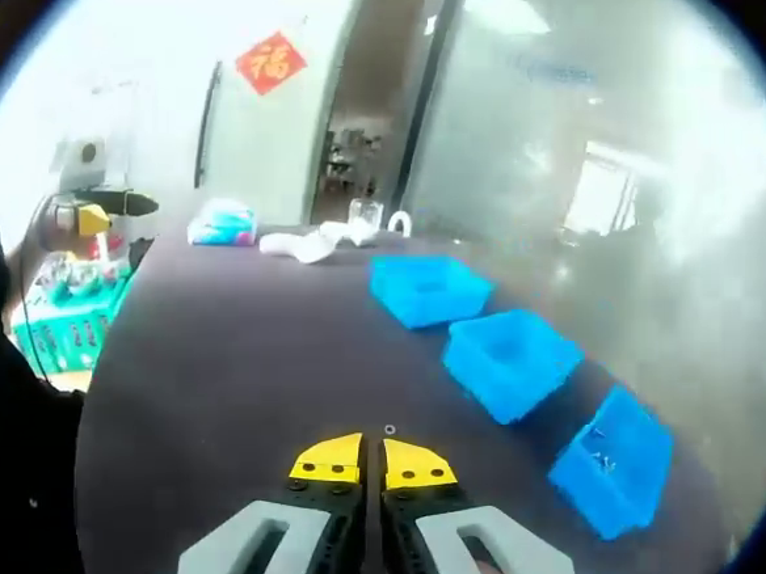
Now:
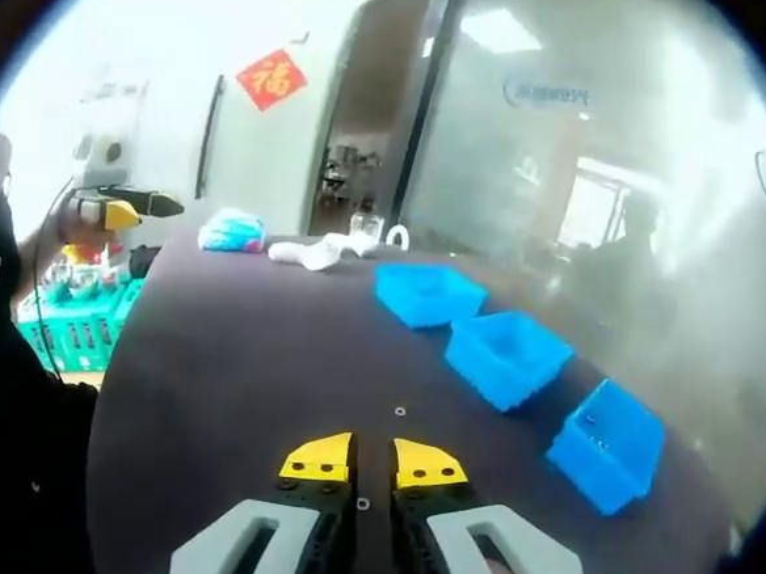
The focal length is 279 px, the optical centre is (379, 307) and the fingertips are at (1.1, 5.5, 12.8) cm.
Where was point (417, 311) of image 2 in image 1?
[416, 310]
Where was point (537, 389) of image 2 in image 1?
[541, 399]
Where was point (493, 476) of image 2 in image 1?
[489, 487]
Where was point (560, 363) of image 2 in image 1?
[568, 370]
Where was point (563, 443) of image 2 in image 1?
[566, 465]
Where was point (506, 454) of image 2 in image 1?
[505, 473]
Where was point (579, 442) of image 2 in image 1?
[583, 466]
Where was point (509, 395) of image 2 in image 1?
[512, 406]
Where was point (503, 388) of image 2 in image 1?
[505, 398]
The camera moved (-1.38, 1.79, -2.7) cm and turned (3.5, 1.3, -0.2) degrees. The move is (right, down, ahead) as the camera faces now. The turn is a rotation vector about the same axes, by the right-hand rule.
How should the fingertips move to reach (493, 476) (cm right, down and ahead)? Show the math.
Match in image 1: (489, 487)
Lens distortion: too large to triangulate
Estimated depth ≈ 18.8 cm
Right of the camera ≈ 9.6 cm
Down from the camera ≈ 14.2 cm
From the fingertips = (right, down, depth) - fingertips = (9.6, 14.2, 18.8) - (1.1, 5.5, 12.8) = (8.5, 8.7, 6.0) cm
Between the fingers? no
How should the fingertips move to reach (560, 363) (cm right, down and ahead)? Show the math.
Match in image 1: (568, 370)
Lens distortion: large, but it mostly cancels out here
Corrected for the turn = (568, 370) rotated by (-3.5, -1.3, 0.2) degrees = (562, 388)
Shift in y = 388 - 363 = 25 px
Pixels from centre = 388 - 307 = 81 px
Depth = (focal length · move down - pixels from centre · move ahead) / shift = (279 · 1.79 - 81 · (-2.7)) / 25 = (499.41 - (-218.7)) / 25 = 718.11 / 25 = 28.7 cm
Right of the camera ≈ 22.4 cm
Down from the camera ≈ 7.0 cm
From the fingertips = (right, down, depth) - fingertips = (22.4, 7.0, 28.7) - (1.1, 5.5, 12.8) = (21.3, 1.5, 15.9) cm
Between the fingers? no
